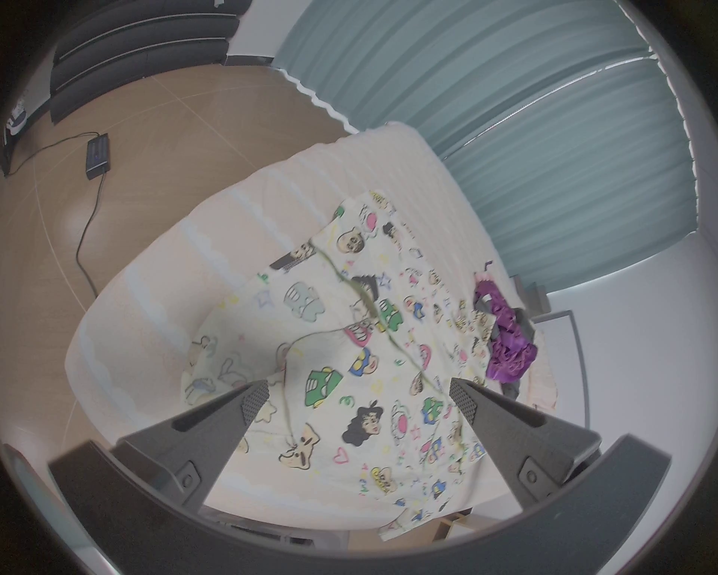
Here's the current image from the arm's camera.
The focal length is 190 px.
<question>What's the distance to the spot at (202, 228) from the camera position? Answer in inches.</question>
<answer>6.6</answer>
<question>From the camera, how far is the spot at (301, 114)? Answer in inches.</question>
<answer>39.1</answer>
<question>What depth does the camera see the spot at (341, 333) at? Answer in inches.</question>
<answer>8.8</answer>
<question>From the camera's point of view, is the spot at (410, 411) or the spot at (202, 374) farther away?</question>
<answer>spot at (410, 411)</answer>
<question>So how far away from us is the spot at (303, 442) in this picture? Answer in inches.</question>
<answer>6.1</answer>
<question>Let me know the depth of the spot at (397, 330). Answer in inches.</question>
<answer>11.1</answer>
